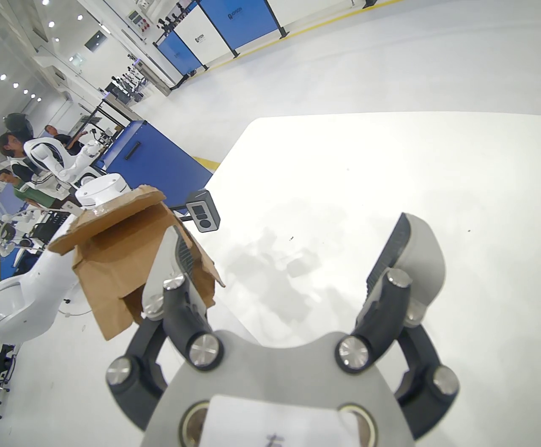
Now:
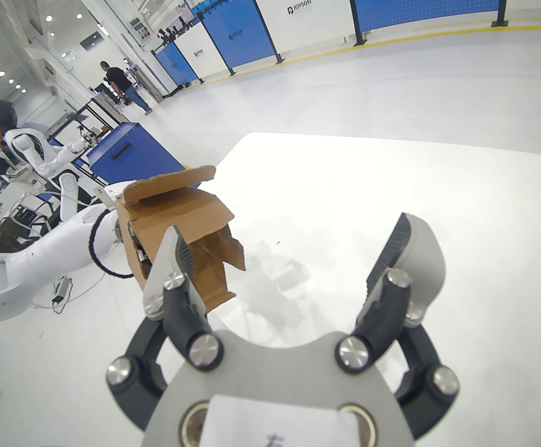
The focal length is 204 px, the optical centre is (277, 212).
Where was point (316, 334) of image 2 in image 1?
[328, 325]
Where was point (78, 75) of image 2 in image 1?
[87, 77]
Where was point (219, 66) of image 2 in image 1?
[221, 49]
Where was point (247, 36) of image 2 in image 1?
[247, 13]
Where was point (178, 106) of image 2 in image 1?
[185, 97]
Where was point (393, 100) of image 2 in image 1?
[410, 64]
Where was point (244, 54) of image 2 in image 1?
[246, 32]
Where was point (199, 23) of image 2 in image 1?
[197, 6]
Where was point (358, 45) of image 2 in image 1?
[368, 7]
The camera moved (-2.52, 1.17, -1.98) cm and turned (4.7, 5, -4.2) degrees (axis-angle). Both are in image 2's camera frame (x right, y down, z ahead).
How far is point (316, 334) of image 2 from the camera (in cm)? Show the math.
Same point in image 1: (328, 325)
Lens distortion: small
With the camera's turn undone = (328, 325) rotated by (-4.7, -5, 4.2) degrees = (302, 349)
Parallax in y = 349 - 334 = 15 px
Pixels from centre = 349 - 212 = 137 px
Depth = (focal length × move down - pixels from centre × move ahead) / parallax = (204 × 1.17 - 137 × (-1.98)) / 15 = (238.68 - (-271.26)) / 15 = 509.94 / 15 = 34.0 cm
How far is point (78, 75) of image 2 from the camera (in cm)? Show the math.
Same point in image 1: (87, 77)
Lens distortion: too large to triangulate
Depth by eye ≈ 464.5 cm
